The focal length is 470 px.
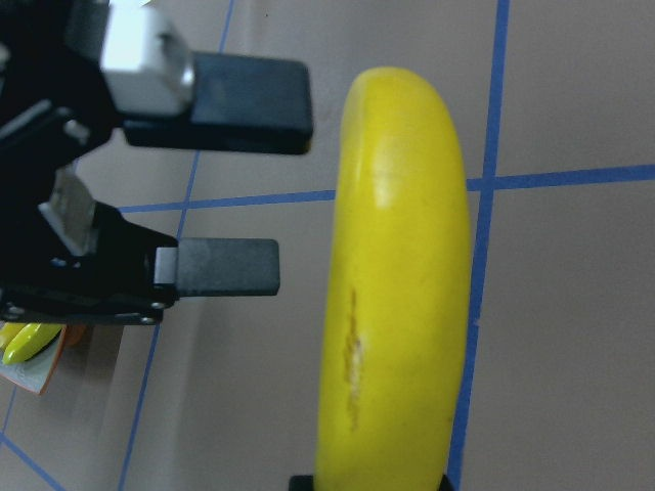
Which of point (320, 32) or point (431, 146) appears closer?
point (431, 146)

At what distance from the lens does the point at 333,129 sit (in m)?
0.474

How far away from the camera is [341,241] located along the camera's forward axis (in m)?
0.102

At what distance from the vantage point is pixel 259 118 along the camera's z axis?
0.110m

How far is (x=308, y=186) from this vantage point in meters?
0.477

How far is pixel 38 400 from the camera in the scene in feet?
2.473

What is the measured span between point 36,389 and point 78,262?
598 millimetres

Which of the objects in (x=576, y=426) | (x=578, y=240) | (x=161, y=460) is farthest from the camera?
(x=161, y=460)

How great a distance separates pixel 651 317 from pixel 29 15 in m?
0.314

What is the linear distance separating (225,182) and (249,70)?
47.2 cm

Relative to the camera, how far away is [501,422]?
308 millimetres

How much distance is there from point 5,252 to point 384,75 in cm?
11.8

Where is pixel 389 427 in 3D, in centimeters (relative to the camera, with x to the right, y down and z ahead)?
(1.2, 3.7, 9.5)

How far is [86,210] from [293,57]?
43.8 cm

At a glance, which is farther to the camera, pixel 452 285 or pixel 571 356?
pixel 571 356

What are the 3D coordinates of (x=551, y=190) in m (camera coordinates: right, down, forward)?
(0.153, -0.036, 0.323)

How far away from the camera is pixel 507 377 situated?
0.313m

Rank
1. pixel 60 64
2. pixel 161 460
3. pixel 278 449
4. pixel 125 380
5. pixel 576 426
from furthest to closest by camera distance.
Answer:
pixel 125 380 → pixel 161 460 → pixel 278 449 → pixel 576 426 → pixel 60 64

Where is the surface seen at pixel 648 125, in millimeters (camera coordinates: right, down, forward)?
(201, -74, 295)

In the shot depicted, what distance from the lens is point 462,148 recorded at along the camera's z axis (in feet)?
1.231

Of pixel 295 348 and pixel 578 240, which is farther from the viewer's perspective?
pixel 295 348

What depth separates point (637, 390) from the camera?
10.48 inches

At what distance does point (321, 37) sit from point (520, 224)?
319 millimetres
